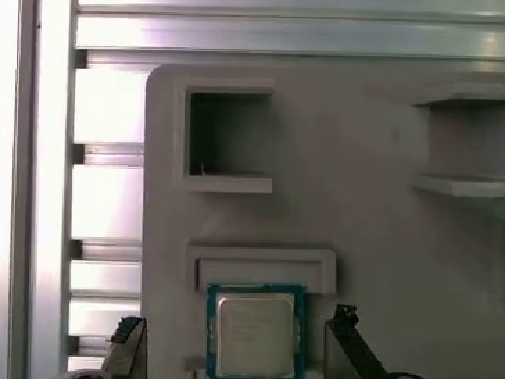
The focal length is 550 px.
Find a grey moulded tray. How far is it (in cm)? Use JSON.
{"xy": [487, 128], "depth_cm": 21.2}
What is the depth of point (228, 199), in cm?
22.4
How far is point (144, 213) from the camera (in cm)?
22.5
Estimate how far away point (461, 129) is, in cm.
22.2
